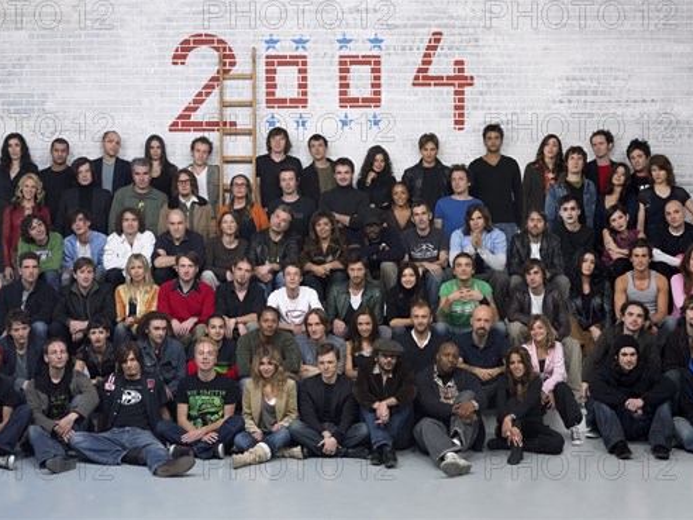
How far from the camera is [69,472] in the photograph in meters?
9.70

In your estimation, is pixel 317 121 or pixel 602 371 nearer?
pixel 602 371

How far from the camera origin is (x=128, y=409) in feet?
33.0

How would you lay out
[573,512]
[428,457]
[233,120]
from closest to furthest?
1. [573,512]
2. [428,457]
3. [233,120]

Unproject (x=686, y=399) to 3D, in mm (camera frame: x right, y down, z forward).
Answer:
(2403, 985, 10229)

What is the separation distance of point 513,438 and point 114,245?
12.5 ft

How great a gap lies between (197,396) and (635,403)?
10.1ft

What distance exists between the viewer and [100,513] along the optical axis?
8542 millimetres

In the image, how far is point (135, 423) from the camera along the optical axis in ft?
33.0

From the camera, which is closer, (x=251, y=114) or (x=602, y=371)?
(x=602, y=371)

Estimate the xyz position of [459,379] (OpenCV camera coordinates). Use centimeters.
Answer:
(80, 84, 1021)

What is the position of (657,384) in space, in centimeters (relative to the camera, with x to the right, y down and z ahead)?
(221, 88, 1030)

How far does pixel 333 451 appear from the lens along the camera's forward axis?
995 cm

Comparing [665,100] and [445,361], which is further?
[665,100]

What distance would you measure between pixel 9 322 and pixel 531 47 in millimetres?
5704

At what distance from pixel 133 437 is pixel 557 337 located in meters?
3.29

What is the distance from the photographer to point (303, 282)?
11421mm

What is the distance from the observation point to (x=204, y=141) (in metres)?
13.0

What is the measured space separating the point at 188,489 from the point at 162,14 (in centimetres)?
581

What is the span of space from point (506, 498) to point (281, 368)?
198cm

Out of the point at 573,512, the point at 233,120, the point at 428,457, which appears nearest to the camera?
the point at 573,512

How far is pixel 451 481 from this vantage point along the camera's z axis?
30.8ft

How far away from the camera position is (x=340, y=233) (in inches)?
459
